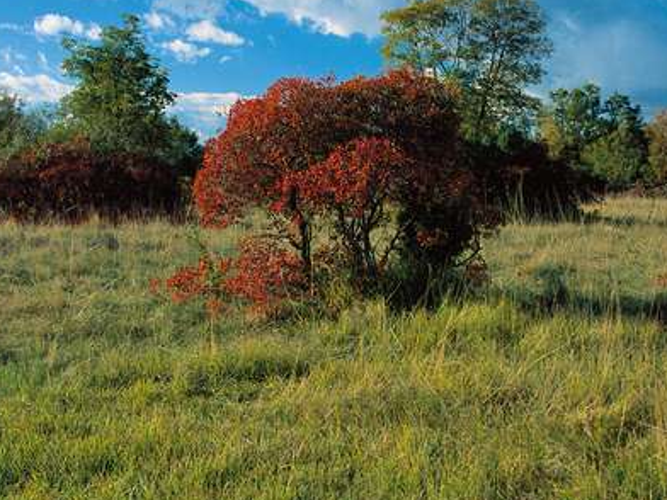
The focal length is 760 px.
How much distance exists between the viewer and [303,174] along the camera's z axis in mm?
7528

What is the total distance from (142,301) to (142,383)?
135 inches

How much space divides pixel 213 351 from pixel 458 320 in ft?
7.23

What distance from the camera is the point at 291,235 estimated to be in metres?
8.34

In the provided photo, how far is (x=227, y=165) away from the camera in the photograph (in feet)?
25.9

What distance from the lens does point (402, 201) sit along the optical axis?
27.2 ft

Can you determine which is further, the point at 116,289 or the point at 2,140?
the point at 2,140

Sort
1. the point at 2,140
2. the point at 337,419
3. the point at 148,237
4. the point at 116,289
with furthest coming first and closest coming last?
the point at 2,140
the point at 148,237
the point at 116,289
the point at 337,419

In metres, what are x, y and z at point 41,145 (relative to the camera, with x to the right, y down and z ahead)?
(-8.35, -3.00, 21.47)

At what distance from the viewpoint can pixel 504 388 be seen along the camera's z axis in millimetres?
5107

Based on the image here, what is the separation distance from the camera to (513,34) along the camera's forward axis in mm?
36830

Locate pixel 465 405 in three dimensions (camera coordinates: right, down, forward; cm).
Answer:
(84, 100, 491)

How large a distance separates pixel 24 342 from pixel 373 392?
147 inches

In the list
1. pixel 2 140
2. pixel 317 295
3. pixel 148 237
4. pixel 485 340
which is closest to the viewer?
pixel 485 340

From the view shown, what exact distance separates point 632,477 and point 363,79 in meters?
5.56

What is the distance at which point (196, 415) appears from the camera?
4834 mm

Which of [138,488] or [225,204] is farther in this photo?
[225,204]

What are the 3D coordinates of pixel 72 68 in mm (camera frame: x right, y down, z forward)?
(-10254, -7105, 29750)

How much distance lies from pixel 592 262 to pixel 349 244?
5808 millimetres

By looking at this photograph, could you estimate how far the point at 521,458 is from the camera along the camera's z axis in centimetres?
391

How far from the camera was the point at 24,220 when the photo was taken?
17.3 meters

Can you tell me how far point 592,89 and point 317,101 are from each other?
53.2 metres

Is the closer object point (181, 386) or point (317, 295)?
point (181, 386)
